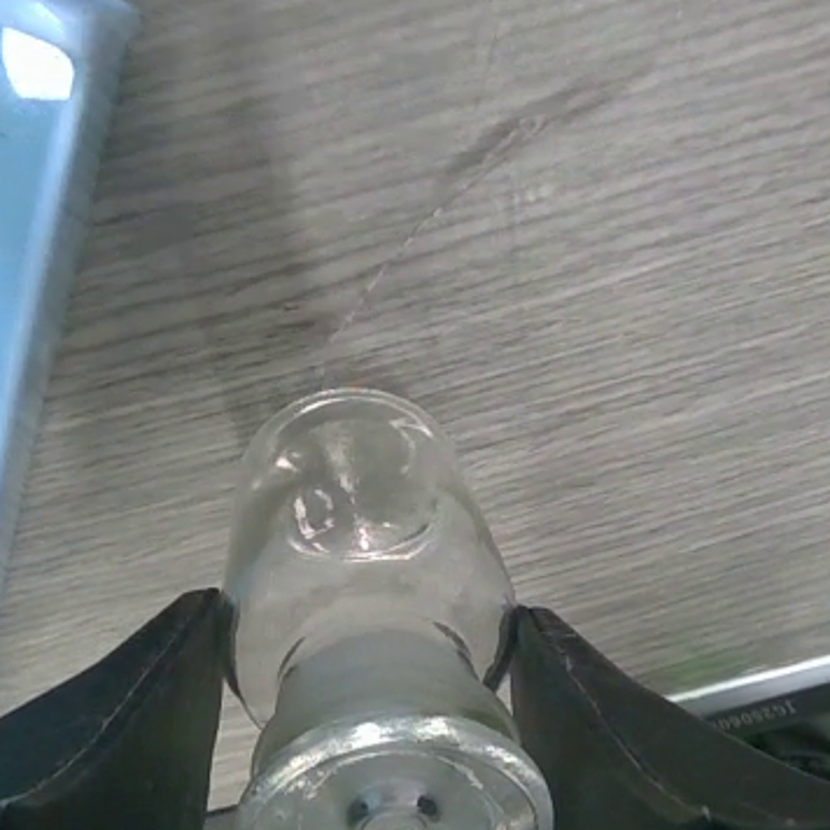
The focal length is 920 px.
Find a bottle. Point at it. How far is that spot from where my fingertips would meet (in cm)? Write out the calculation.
Where the fingertips would meet: pixel (366, 634), depth ~ 14.9 cm
Bottle: pixel (392, 826), depth ~ 10.6 cm
Ahead = object depth - fingertip depth = 10.6 - 14.9 = -4.3 cm
Right of the fingertips ~ 0.4 cm
Down from the fingertips ~ 1.7 cm
Total distance = sqrt(ahead**2 + right**2 + down**2) = sqrt((-4.3)**2 + 0.4**2 + 1.7**2) = 4.6 cm
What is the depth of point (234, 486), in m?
0.20
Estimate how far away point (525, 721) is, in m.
0.14
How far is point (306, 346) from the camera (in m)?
0.18
